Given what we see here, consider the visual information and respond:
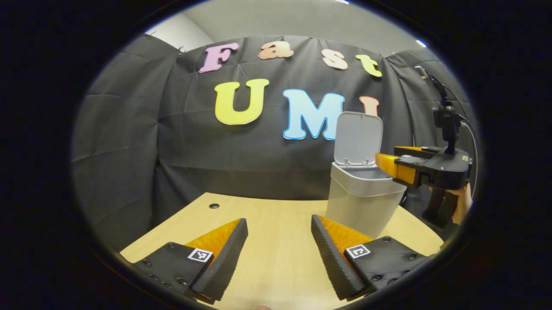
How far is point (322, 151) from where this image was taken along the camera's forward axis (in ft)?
2.48

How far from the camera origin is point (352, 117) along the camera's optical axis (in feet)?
1.41

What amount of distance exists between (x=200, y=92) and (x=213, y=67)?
0.828ft

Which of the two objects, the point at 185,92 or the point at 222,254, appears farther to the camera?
the point at 185,92

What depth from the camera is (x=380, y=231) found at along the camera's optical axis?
0.31 meters

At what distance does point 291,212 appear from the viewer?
0.66 meters

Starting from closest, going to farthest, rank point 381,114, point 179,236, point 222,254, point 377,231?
point 222,254
point 377,231
point 179,236
point 381,114

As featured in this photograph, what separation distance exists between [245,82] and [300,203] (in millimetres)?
905

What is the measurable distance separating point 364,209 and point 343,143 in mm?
280

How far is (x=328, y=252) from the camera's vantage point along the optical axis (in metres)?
0.08

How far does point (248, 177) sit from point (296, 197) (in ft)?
1.07

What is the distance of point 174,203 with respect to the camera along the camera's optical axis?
89.4 cm

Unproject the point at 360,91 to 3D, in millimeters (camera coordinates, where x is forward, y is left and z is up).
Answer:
(676, -571, 523)

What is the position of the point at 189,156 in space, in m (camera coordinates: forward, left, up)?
(0.811, 0.581, 0.028)

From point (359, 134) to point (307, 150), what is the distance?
345 millimetres

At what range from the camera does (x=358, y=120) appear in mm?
433

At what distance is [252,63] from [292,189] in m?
0.97

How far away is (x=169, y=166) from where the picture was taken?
837 millimetres

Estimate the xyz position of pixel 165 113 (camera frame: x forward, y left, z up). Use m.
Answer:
(0.775, 0.868, 0.421)

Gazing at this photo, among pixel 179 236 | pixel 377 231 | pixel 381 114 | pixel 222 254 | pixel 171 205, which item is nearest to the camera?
pixel 222 254

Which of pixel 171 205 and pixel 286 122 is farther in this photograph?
pixel 171 205

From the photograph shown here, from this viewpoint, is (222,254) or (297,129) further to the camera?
(297,129)

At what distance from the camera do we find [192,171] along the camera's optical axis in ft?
2.72
